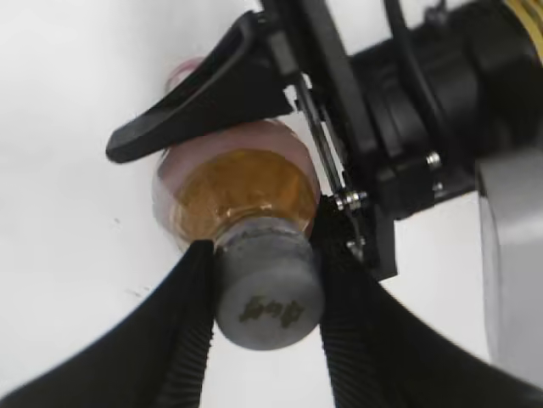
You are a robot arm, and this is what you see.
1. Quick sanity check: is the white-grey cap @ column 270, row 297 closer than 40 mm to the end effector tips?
Yes.
